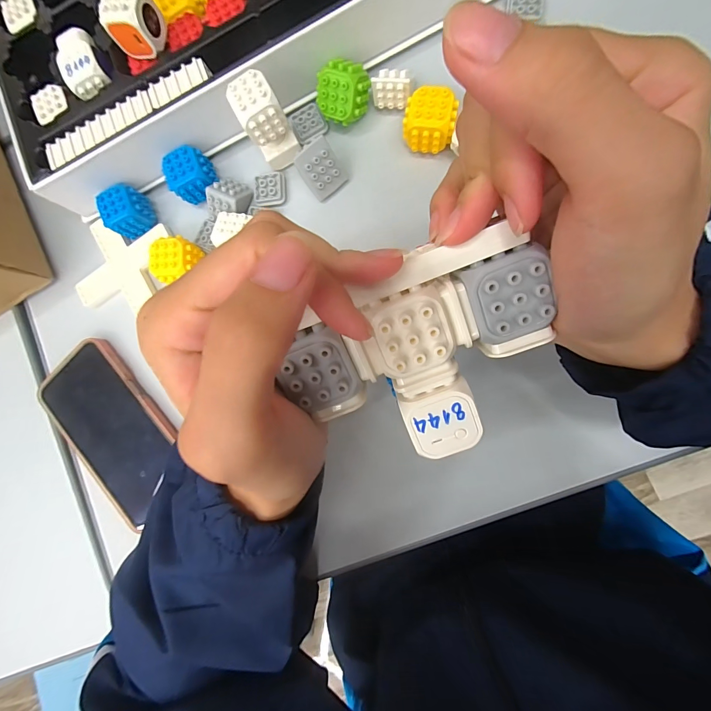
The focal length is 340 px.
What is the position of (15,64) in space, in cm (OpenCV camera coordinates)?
(-28.7, -24.6, 28.7)

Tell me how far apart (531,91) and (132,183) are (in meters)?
0.333

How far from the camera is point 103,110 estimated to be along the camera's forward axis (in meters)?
0.270

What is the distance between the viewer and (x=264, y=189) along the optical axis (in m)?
0.290

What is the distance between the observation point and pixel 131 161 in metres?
0.281

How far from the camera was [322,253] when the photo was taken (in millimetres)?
112

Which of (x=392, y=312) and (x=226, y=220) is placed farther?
(x=226, y=220)

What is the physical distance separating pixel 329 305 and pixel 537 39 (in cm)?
7.8

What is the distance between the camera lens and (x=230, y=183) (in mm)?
289

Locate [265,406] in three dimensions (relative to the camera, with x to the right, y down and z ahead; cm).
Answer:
(-2.3, 1.3, 8.8)

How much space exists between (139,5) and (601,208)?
33.8cm

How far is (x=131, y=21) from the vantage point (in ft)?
0.788

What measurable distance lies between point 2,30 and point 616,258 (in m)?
0.486

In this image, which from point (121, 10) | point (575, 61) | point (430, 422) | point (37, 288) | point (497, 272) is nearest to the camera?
point (575, 61)

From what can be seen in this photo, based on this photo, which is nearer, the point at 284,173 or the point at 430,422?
the point at 430,422

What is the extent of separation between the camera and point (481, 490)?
0.258 metres

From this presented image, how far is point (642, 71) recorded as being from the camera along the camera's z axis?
87 mm

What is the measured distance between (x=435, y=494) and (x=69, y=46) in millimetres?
445

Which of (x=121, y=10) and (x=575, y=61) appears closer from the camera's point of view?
(x=575, y=61)

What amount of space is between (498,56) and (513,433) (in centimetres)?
24.2

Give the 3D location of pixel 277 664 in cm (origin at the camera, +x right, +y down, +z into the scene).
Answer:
(-4.2, 16.9, 18.6)

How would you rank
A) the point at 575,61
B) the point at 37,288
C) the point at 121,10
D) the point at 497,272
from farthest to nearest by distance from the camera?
1. the point at 37,288
2. the point at 121,10
3. the point at 497,272
4. the point at 575,61

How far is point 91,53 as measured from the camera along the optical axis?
0.260 m
